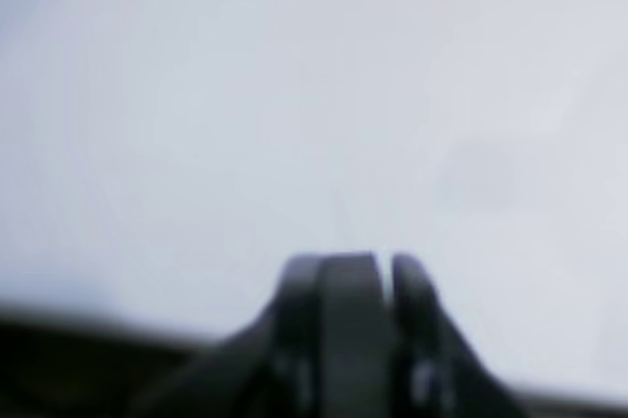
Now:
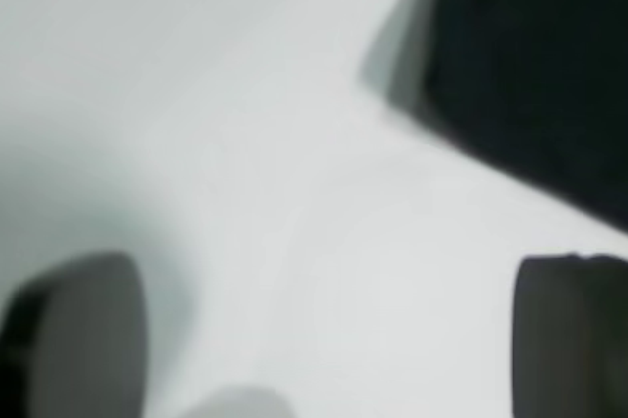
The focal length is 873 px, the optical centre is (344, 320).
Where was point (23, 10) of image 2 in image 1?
out of view
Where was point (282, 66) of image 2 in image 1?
out of view
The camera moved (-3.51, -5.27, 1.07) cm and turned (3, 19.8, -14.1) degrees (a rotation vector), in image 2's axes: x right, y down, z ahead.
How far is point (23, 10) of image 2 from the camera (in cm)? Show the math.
In image 1: out of view, so can't triangulate
Estimated depth ≈ 15.2 cm
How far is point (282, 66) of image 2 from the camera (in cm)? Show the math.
In image 1: out of view, so can't triangulate
Estimated depth ≈ 16.7 cm
